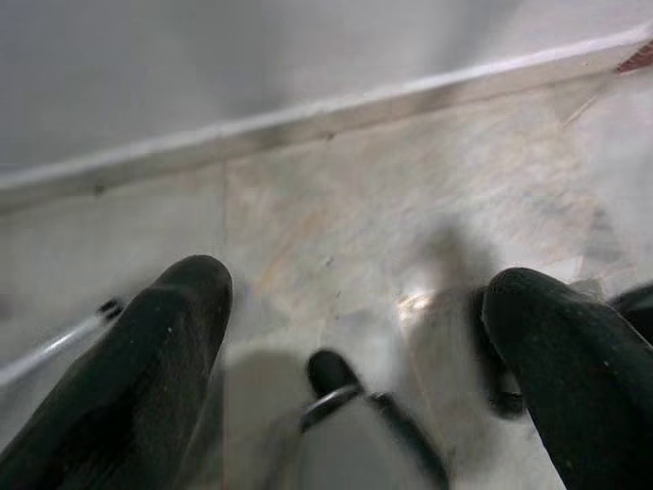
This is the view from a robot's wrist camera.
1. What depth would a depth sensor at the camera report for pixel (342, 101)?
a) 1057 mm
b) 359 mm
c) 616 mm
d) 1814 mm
c
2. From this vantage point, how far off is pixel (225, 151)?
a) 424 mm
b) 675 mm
b
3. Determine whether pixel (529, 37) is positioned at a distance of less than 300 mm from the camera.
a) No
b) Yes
a
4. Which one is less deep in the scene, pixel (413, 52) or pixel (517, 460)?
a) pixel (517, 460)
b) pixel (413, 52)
b
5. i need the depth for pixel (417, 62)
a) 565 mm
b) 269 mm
a
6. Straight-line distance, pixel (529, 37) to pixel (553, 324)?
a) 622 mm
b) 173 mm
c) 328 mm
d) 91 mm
a
